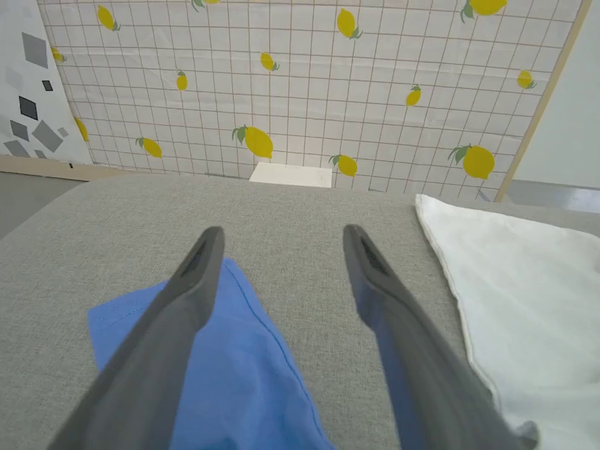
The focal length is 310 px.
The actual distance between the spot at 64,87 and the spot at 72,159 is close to 0.260m.
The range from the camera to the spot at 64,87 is 0.811m.
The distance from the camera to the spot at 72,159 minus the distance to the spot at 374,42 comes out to 0.280m.
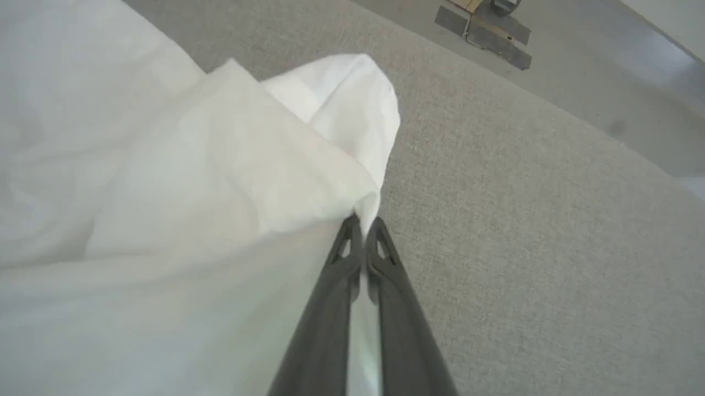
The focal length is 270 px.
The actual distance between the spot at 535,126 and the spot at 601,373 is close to 0.175m.
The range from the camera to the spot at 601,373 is 0.173m.
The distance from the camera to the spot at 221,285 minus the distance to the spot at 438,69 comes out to -0.073m.
